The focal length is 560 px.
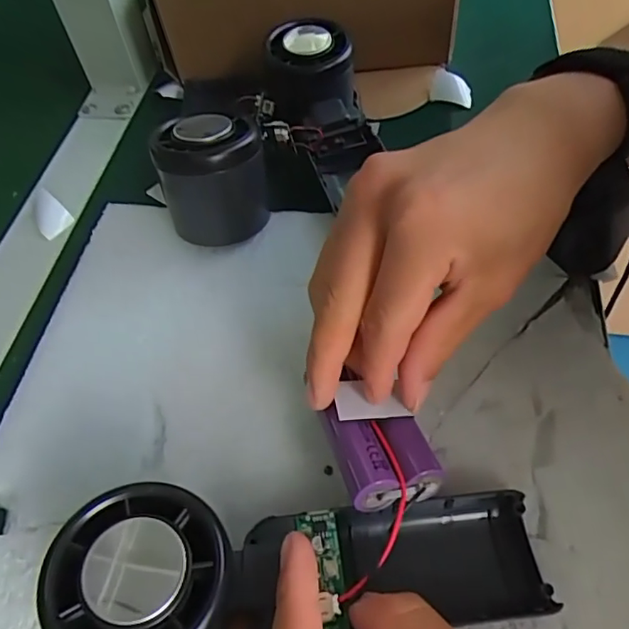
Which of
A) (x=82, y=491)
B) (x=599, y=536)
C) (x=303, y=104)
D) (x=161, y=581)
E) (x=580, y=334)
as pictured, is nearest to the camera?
(x=161, y=581)

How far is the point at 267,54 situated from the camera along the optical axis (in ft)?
1.088

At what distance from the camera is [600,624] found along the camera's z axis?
0.639 ft

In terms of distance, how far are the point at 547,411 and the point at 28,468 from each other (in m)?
0.226

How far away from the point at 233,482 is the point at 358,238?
11.9 cm

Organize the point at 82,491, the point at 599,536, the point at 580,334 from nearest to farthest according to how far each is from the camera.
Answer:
1. the point at 599,536
2. the point at 82,491
3. the point at 580,334

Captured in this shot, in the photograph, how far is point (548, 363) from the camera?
25.2 centimetres

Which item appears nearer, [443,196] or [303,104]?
[443,196]

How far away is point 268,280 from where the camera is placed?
0.951 ft

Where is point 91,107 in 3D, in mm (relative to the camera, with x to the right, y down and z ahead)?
(-162, -150, 403)

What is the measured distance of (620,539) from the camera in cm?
20.7

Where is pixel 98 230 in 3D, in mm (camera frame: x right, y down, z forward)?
(-124, -48, 319)

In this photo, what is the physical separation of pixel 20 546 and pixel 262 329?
0.441ft

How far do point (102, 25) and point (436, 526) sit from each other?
0.368 meters

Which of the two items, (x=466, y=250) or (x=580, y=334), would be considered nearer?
(x=466, y=250)

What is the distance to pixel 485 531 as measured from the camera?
209 millimetres

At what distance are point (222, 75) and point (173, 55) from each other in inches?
1.37

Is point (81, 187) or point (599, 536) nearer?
point (599, 536)

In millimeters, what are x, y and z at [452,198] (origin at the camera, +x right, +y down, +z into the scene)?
(42, -36, 171)

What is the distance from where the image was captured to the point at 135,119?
1.316ft

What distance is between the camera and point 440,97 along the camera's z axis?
378mm

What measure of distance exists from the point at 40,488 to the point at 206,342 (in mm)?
94

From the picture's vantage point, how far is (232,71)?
392 mm
